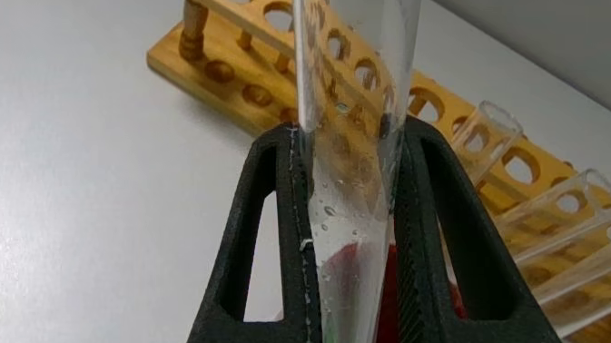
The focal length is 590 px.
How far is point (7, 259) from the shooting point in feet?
0.967

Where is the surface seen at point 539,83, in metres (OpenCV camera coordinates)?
(0.190, -0.071, 0.480)

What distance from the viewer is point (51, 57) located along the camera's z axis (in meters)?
0.367

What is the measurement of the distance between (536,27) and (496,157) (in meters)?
0.225

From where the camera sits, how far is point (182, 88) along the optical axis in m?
0.380

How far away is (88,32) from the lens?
38.5 cm

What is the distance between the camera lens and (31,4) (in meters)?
0.384

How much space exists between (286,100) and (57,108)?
0.139 m

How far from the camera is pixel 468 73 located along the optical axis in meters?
0.463

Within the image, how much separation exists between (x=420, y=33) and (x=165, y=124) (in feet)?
0.737

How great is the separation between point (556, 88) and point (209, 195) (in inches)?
12.06

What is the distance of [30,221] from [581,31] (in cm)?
41.1

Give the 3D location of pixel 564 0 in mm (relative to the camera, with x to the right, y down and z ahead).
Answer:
(197, -130, 449)

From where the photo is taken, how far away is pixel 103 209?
323mm

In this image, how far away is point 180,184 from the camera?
345 millimetres

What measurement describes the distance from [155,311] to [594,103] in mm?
385

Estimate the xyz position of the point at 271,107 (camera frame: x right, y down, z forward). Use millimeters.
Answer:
(-22, -41, 376)

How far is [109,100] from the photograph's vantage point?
1.186 ft
